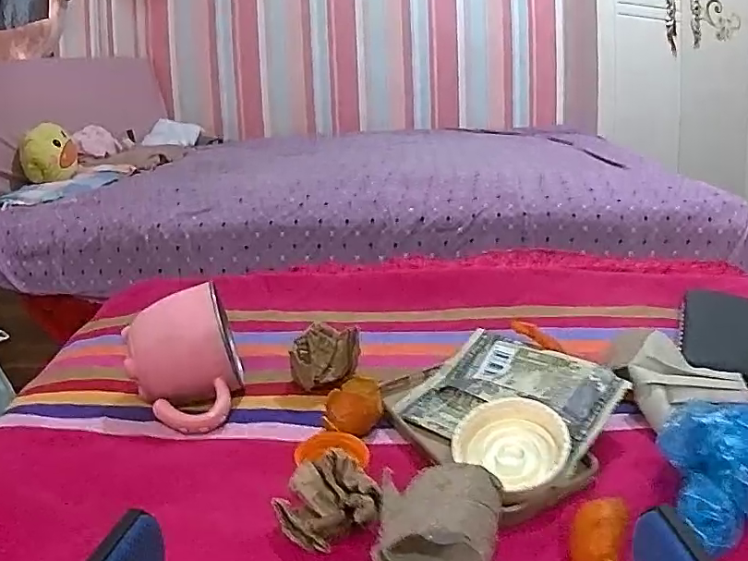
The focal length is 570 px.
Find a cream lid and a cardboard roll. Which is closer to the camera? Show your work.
Cream lid: at (512, 442), depth: about 29.7 cm
Cardboard roll: at (438, 539), depth: about 22.2 cm
Comparison: 22.2 < 29.7
Closer: cardboard roll
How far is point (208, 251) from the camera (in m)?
1.122
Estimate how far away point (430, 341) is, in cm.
44.5
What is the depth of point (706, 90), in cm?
210.7
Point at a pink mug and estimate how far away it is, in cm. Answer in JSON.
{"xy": [184, 349], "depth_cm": 34.9}
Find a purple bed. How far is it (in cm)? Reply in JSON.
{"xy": [359, 201], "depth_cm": 111.7}
